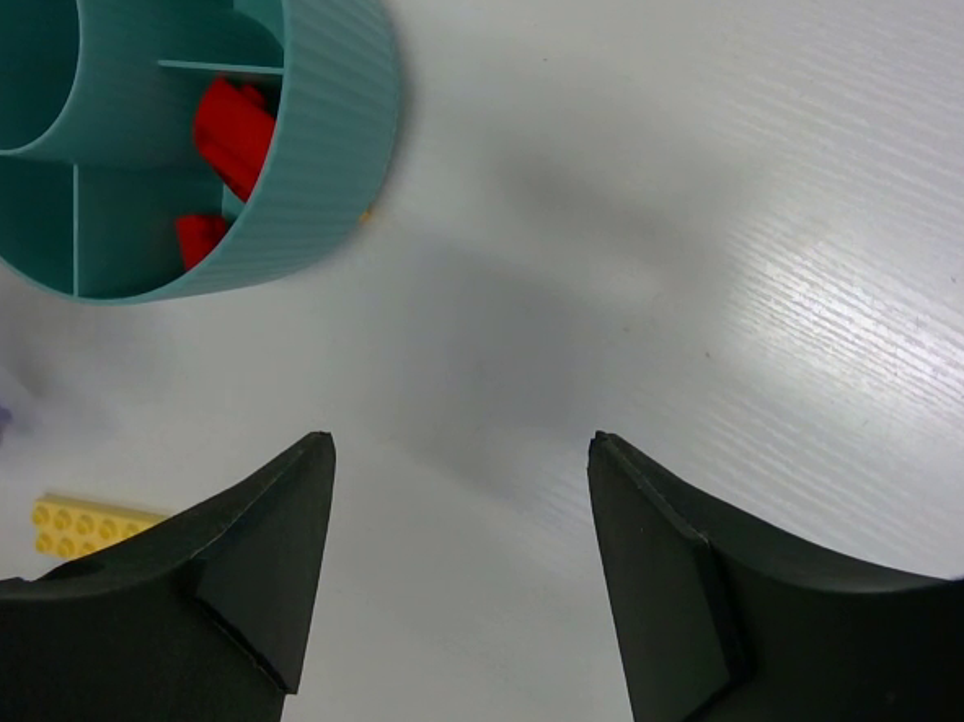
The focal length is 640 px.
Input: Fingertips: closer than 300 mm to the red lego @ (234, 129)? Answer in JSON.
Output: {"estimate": true}
